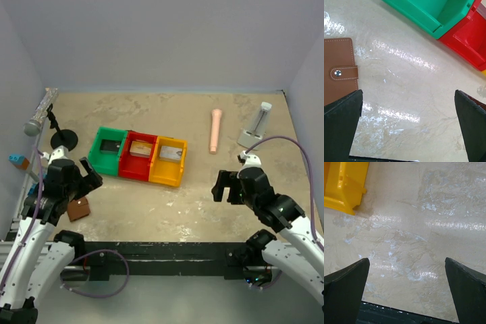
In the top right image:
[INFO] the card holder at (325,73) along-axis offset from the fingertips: 7 cm
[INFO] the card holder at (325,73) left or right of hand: Left
